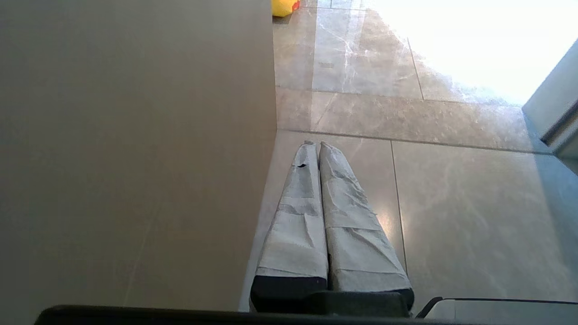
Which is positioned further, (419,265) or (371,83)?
(371,83)

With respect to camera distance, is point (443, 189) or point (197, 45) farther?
point (443, 189)

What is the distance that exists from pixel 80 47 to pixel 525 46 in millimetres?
1943

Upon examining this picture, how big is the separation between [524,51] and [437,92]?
2.132ft

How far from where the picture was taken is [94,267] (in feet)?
0.667

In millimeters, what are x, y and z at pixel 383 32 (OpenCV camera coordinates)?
(517, -727, 1570)

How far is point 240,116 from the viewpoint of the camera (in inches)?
22.00

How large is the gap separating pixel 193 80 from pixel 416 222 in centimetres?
73.9

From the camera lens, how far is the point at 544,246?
31.03 inches

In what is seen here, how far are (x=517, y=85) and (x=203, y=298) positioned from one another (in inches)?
59.00

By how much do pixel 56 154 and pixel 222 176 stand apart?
31.7 cm

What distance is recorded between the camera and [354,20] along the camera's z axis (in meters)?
1.658

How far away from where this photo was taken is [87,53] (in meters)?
0.180

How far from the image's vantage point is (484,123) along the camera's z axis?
1.105 metres

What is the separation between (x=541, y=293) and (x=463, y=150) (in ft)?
1.560

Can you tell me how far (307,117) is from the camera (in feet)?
3.697

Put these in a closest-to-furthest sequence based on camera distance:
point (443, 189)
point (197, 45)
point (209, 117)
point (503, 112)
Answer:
1. point (197, 45)
2. point (209, 117)
3. point (443, 189)
4. point (503, 112)

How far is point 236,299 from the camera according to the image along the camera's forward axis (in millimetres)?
654

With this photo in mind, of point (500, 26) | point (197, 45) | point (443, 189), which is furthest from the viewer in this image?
point (500, 26)

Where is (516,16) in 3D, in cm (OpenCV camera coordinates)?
(133.5, -87.6, 169.0)

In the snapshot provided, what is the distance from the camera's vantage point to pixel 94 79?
0.615ft

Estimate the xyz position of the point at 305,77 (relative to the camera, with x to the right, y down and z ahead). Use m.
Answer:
(0.078, -0.394, 1.296)

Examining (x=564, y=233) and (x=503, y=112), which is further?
(x=503, y=112)
